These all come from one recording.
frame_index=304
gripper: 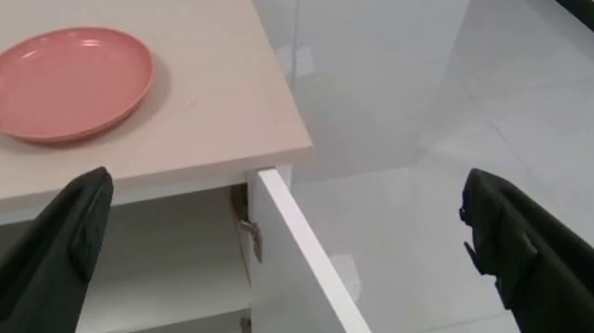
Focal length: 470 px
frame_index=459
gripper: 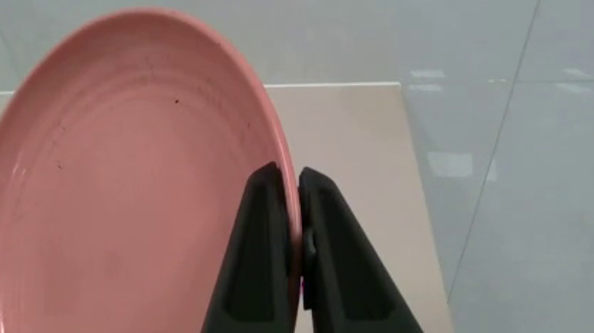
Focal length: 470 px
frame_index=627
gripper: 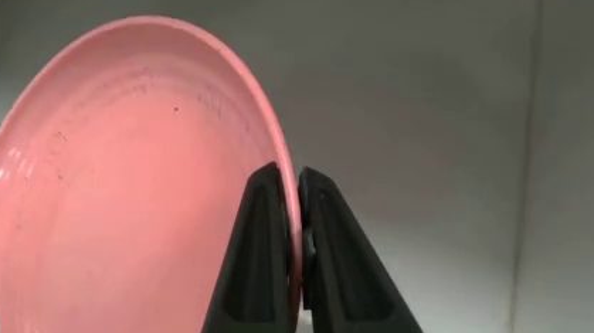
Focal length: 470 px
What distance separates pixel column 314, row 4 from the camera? approx. 451 millimetres
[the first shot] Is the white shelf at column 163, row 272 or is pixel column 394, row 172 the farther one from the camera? pixel column 394, row 172
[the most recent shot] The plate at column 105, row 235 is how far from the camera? approx. 161 millimetres
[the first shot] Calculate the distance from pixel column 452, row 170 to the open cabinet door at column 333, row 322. approx. 1172 millimetres
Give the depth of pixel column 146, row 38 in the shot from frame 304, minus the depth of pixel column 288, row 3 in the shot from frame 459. -155 millimetres
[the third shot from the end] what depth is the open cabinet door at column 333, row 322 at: approx. 331 millimetres
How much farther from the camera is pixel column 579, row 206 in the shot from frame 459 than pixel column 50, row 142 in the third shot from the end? 478 millimetres
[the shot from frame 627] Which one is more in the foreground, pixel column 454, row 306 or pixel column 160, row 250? pixel column 160, row 250
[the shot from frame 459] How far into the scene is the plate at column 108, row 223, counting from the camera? approx. 166 millimetres
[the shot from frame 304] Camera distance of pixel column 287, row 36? approx. 1045 millimetres
